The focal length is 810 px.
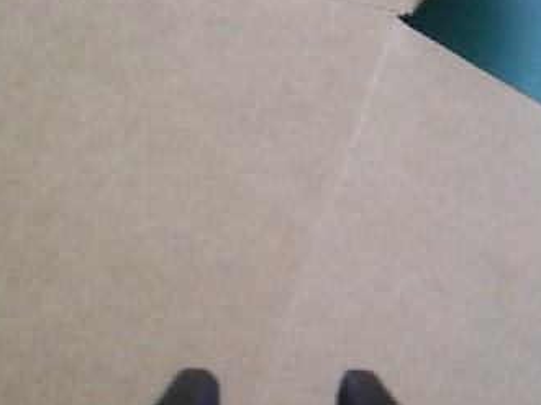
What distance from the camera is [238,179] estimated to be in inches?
10.24

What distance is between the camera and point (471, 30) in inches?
11.26

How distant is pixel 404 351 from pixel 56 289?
10.5cm

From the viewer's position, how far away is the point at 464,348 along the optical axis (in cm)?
23.0

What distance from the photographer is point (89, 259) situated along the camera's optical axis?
0.249 meters

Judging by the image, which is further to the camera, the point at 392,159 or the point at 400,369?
the point at 392,159

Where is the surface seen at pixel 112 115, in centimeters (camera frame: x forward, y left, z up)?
(27.5, 5.4, 2.9)

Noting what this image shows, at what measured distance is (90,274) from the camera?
246mm

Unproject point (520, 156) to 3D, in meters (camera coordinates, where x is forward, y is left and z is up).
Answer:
(0.260, -0.080, 0.015)

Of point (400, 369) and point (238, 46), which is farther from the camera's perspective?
point (238, 46)

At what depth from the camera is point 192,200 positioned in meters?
0.257

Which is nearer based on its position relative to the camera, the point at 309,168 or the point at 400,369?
the point at 400,369

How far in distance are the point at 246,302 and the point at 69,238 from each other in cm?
6.0

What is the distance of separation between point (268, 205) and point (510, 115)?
86mm

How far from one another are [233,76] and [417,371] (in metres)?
0.118

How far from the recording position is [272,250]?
0.248 m

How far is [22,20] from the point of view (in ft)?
0.973

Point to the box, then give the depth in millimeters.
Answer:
(72, 154), 267 millimeters
